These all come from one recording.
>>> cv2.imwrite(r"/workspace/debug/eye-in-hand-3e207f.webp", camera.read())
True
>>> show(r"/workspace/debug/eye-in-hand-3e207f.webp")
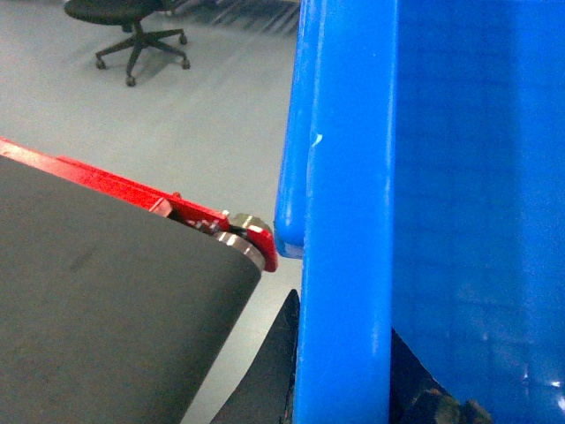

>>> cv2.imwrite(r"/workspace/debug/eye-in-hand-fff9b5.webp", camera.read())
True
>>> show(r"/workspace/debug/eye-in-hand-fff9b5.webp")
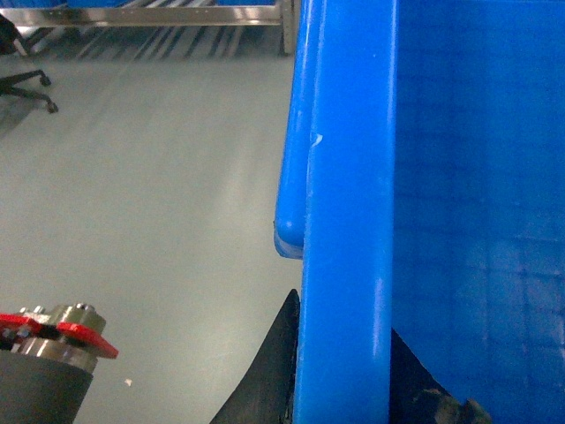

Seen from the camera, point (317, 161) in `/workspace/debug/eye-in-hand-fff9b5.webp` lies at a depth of 6.6 centimeters.
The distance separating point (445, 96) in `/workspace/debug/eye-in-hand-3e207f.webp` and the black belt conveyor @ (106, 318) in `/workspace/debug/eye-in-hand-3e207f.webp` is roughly 38.2 centimeters.
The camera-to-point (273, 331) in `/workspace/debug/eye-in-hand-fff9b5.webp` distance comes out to 7.9 centimeters.
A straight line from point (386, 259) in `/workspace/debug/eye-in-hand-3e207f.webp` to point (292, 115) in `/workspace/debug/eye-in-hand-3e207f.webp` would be 3.9 centimeters long.
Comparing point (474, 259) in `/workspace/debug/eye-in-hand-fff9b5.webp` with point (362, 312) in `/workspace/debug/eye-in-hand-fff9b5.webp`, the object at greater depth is point (474, 259) in `/workspace/debug/eye-in-hand-fff9b5.webp`.
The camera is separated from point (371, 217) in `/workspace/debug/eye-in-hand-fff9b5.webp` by 6.4 centimeters.
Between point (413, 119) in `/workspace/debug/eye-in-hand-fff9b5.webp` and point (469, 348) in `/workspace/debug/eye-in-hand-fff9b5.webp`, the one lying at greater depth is point (413, 119) in `/workspace/debug/eye-in-hand-fff9b5.webp`.
